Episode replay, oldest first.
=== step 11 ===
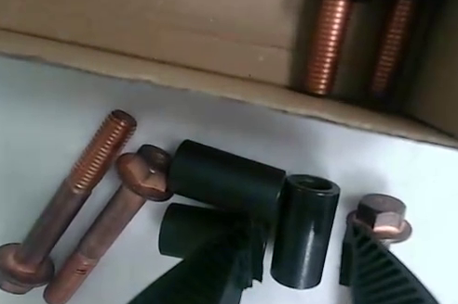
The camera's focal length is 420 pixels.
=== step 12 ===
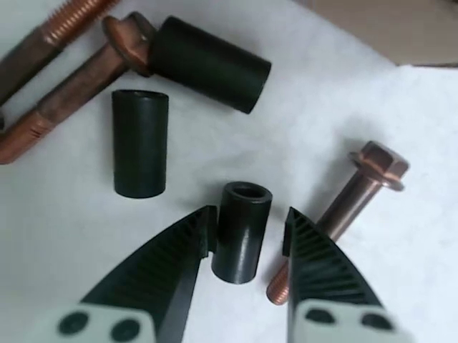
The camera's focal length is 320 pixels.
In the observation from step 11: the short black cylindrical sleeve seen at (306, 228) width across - 17 millimetres
